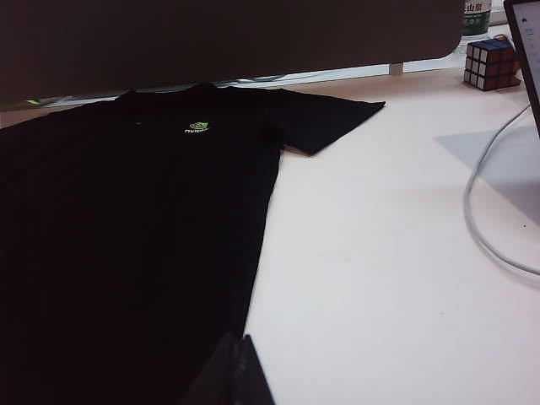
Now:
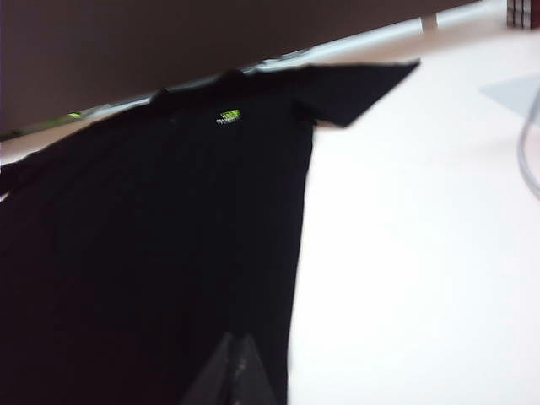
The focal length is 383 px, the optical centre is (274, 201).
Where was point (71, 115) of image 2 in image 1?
[29, 101]
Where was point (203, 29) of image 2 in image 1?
[182, 39]
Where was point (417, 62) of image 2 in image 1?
[382, 103]
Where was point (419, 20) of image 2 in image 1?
[387, 66]
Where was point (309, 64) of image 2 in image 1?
[281, 89]
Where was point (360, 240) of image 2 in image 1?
[317, 266]
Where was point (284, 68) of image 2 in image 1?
[256, 89]
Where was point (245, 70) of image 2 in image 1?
[218, 85]
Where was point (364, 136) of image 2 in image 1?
[328, 166]
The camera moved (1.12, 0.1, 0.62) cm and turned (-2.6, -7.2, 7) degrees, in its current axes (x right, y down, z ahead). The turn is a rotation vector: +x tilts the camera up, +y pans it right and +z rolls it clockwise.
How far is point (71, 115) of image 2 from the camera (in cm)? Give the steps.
In image 1: (29, 101)
Lens distortion: small
Without the rotation = (29, 101) rotated by (2.6, 7.2, -7) degrees = (79, 116)
Disparity in x = 79 − 71 = 8 px, too small to triangulate
Estimated depth ≈ 84.9 cm
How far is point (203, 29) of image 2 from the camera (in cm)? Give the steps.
In image 1: (182, 39)
Lens distortion: small
Without the rotation = (182, 39) rotated by (2.6, 7.2, -7) degrees = (210, 32)
Disparity in x = 210 − 203 = 7 px, too small to triangulate
Estimated depth ≈ 66.6 cm
